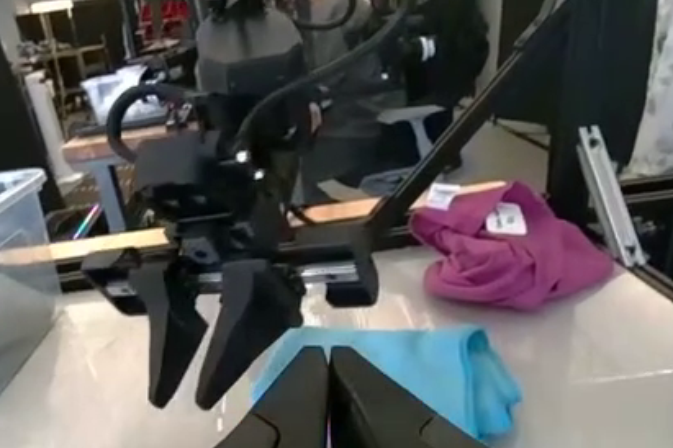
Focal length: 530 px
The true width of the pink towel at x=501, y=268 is 6 inches.
